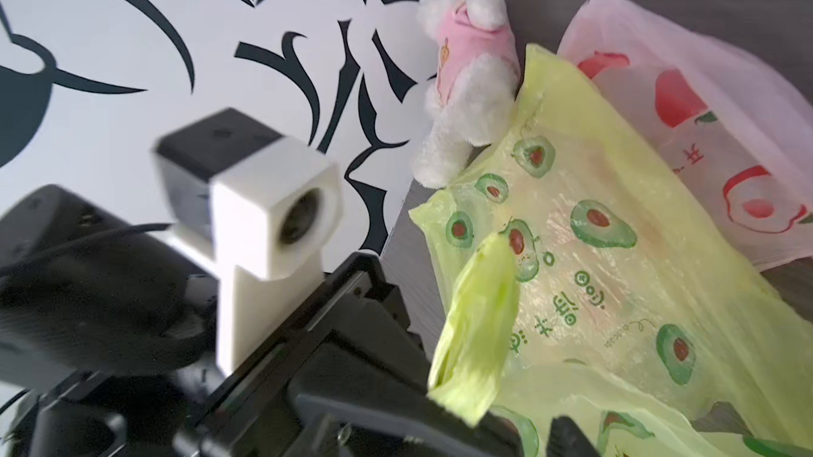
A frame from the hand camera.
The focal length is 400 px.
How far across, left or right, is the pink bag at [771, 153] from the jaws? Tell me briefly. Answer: Looks like 221 mm to the right.
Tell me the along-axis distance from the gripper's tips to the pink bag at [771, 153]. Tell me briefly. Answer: Roughly 208 mm ahead of the tips.
